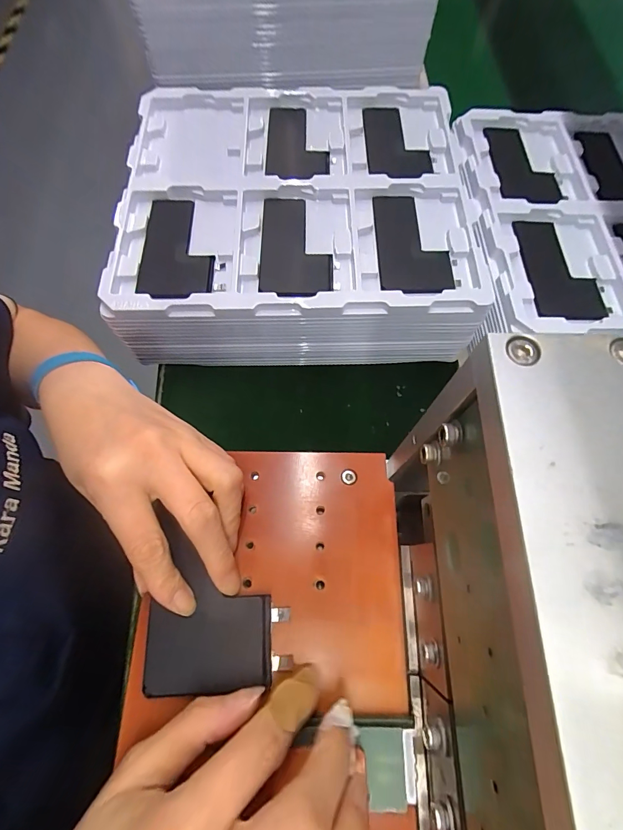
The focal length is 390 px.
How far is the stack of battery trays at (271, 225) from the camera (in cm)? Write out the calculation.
Opposite edges: (97, 292), (494, 292)
Actual size ≈ 39.4 cm
Size in pixels = 494 - 97 = 397 px
Distance = focal length × actual size / size in pixels = 390 × 39.4 / 397 = 38.7 cm
